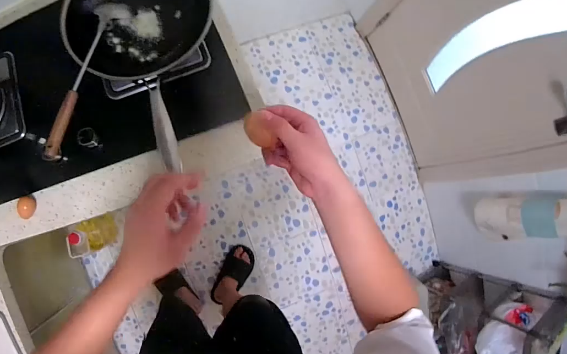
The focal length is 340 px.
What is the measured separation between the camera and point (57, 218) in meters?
0.608

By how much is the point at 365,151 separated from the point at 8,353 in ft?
5.206

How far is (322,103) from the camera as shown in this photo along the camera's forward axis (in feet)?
5.175

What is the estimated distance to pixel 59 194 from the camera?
1.998 feet

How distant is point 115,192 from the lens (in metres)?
0.638

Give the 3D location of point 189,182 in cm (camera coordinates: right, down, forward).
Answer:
(-11.0, 0.7, 39.1)

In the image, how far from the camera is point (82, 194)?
0.621 m

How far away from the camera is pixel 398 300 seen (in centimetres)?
41.9

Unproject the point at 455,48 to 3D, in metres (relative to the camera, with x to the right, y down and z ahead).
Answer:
(0.686, -0.438, 1.106)

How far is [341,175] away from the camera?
1.457ft

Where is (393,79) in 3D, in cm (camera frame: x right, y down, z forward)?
(58.0, -45.8, 161.2)

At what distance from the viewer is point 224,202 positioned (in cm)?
145.2

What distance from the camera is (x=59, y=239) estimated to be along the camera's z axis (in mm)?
1025

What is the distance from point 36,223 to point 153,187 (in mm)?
449
